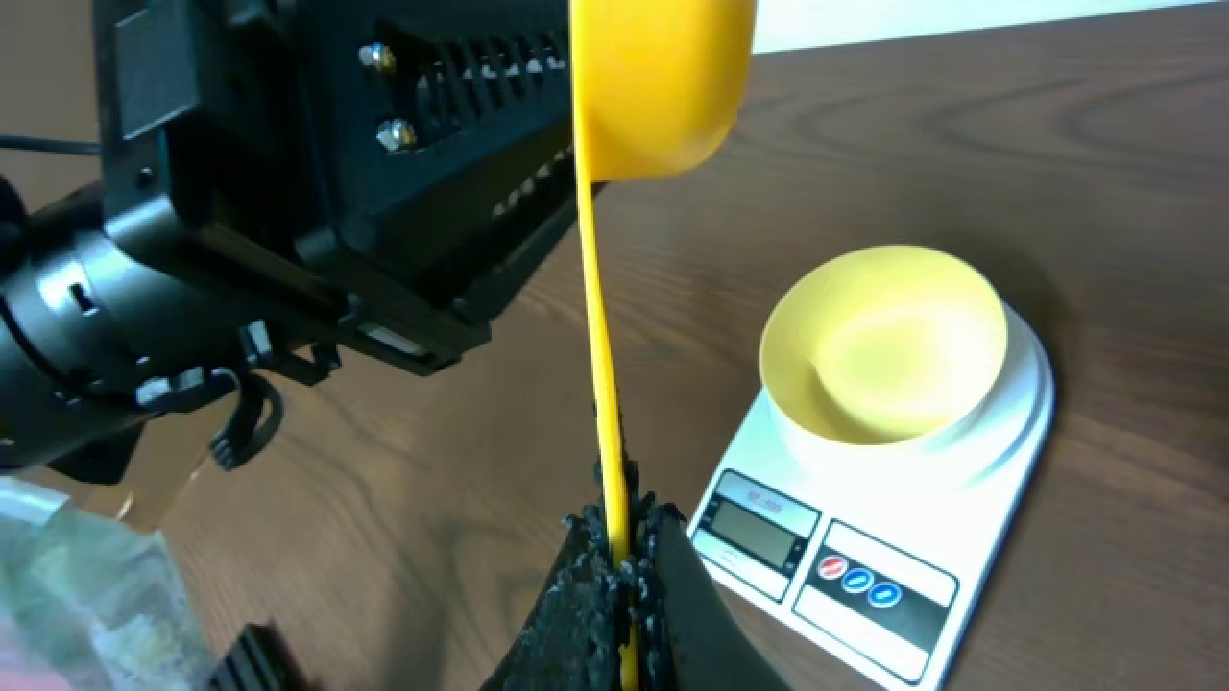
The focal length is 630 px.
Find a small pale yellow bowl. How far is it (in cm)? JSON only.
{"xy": [886, 333], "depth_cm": 35.7}
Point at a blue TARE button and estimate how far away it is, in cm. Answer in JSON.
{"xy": [859, 578], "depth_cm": 31.9}
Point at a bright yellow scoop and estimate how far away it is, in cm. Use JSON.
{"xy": [659, 48], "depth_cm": 10.0}
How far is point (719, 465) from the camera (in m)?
0.395
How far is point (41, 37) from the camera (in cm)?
63.8
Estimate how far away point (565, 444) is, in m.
0.503
